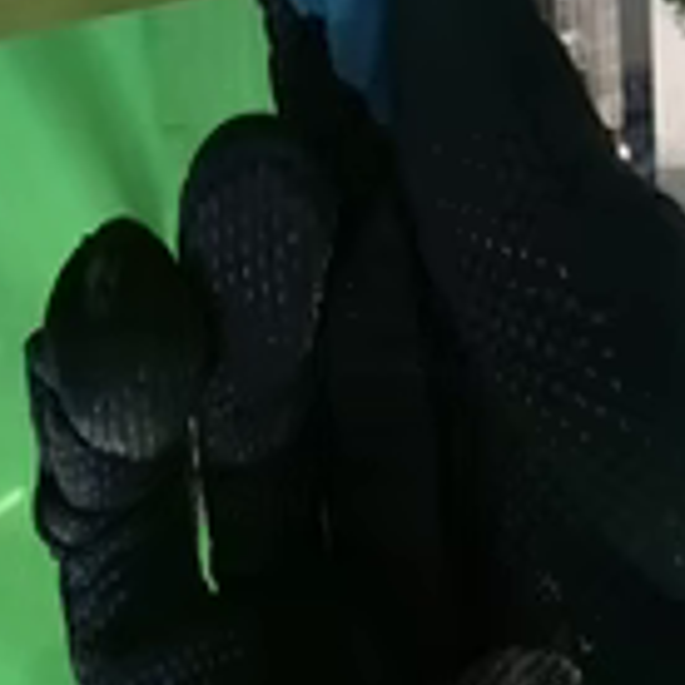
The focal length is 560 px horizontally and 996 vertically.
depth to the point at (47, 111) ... 1090 millimeters.
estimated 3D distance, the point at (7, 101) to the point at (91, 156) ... 159 millimeters.
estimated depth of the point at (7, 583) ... 1185 millimeters.
